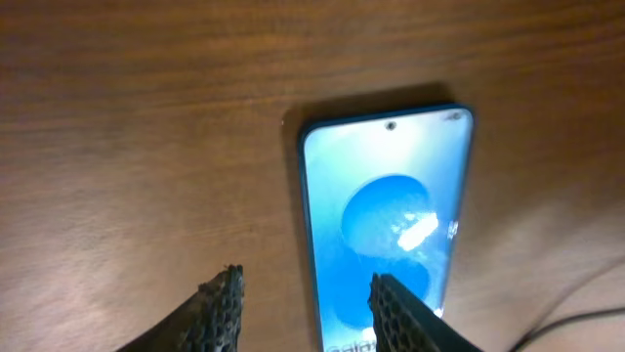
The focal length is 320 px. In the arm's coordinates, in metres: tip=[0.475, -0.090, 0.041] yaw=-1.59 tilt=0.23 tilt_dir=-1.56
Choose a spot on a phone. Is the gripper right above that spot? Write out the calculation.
Phone: at (383, 160)
Going straight down, the gripper lands at: (286, 209)
Gap right in the picture: about 0.037 m
Gap up in the picture: about 0.024 m
Picture right, in the arm's axes = (cos(yaw), sin(yaw)) = (cos(-1.59), sin(-1.59)) = (-0.019, -1.000)
Picture up, in the arm's axes = (-sin(yaw), cos(yaw)) = (1.000, -0.019)
Move = gap right * picture right + gap up * picture up = 0.037 * (-0.019, -1.000) + 0.024 * (1.000, -0.019) = (0.023, -0.037) m
Goal = tip + move = (0.475, -0.090) + (0.023, -0.037) = (0.498, -0.127) m
Length of the move = sqrt(0.023^2 + (-0.037)^2) = 0.044 m
Lined up (within 0.02 m)? 0.044 >= 0.02, so no
